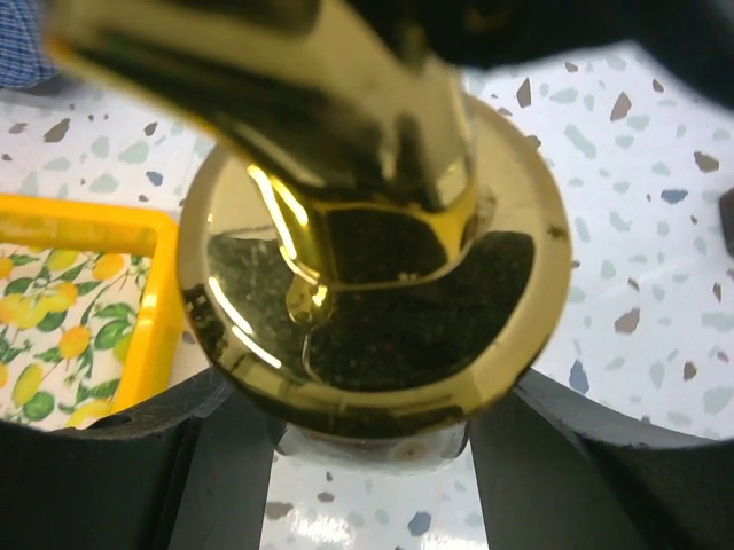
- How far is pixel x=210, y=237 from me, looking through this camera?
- 7.9 centimeters
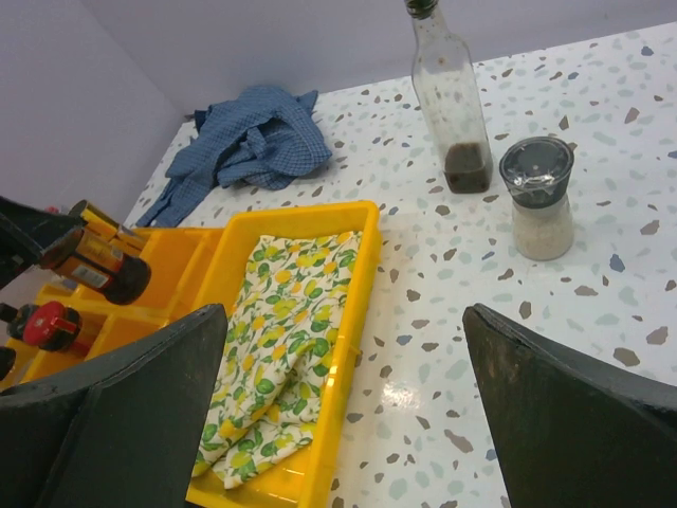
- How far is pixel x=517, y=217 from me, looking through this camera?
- 43.1 centimeters
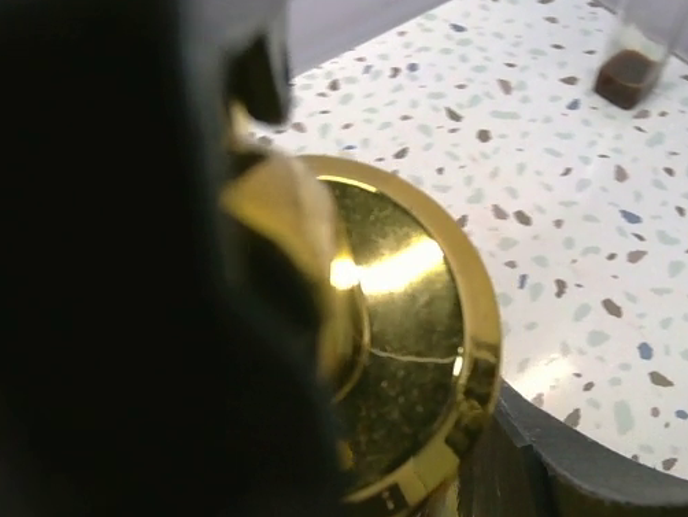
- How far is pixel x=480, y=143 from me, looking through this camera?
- 56.7 centimeters
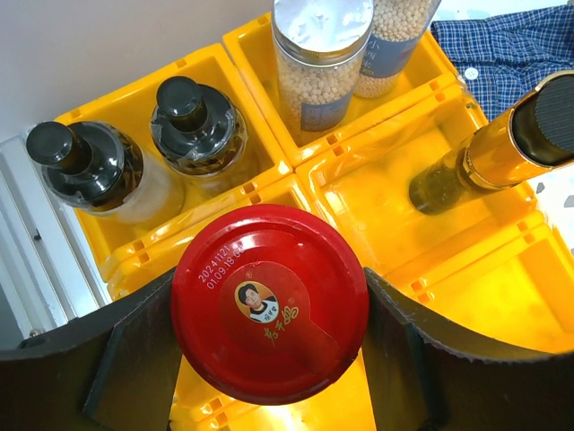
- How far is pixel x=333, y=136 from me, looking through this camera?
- 25.8 centimeters
